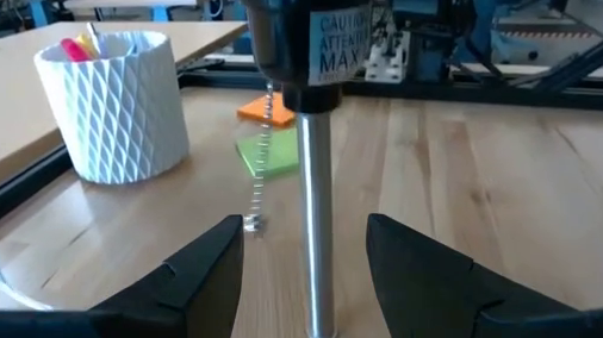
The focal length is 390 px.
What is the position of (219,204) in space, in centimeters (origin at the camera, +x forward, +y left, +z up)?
(33.3, 7.2, -3.1)

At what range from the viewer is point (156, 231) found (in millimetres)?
303

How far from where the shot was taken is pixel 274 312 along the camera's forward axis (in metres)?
0.24

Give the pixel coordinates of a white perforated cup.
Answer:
(116,104)

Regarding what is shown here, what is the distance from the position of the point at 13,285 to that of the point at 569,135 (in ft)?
1.74

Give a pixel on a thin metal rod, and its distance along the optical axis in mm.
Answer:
[317,233], 168 mm

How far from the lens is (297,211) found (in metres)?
0.32

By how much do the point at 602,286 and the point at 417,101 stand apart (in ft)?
1.02

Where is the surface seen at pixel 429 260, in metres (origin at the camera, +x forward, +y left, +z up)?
(0.078, -0.025, -0.018)

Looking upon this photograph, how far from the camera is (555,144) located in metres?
0.41

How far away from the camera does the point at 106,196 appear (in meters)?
0.34

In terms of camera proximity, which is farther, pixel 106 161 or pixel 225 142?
pixel 225 142

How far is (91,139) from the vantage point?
1.074 ft

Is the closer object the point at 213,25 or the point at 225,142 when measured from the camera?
the point at 225,142

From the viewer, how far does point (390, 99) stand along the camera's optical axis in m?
0.53

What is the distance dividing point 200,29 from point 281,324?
1.00 metres

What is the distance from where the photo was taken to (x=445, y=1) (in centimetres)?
45.4

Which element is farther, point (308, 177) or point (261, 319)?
point (261, 319)

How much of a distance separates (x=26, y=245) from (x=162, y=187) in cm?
11.7
